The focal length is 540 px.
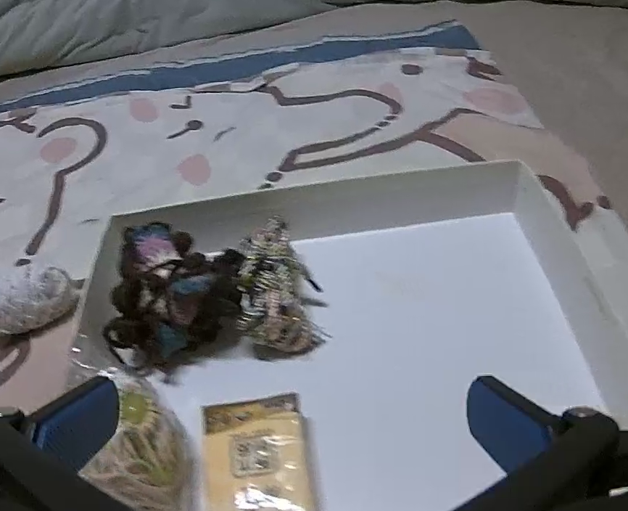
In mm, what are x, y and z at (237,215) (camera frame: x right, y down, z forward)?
(-56, -29, 390)

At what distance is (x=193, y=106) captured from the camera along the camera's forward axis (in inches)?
21.87

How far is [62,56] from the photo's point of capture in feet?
2.289

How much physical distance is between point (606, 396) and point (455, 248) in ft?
0.512

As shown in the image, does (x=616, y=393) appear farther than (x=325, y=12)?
No

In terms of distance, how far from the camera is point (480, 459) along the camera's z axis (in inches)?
10.87

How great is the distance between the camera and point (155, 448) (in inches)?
10.10

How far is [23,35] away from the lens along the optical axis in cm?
67.0

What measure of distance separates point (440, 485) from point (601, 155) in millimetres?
379

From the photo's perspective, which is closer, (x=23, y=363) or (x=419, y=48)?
(x=23, y=363)

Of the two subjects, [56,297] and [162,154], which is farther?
[162,154]

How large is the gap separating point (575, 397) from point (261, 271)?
8.32 inches

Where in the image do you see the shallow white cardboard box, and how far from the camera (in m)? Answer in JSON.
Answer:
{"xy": [455, 312], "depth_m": 0.349}

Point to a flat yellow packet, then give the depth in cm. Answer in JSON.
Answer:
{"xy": [260, 459], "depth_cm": 26.1}

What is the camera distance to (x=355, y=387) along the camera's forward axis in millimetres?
317

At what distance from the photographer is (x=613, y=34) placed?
26.05 inches

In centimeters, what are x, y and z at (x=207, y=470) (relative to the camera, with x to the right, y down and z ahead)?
(-5.4, 11.1, 25.9)

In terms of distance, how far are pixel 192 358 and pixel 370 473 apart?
0.136 meters

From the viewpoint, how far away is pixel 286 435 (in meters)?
0.269
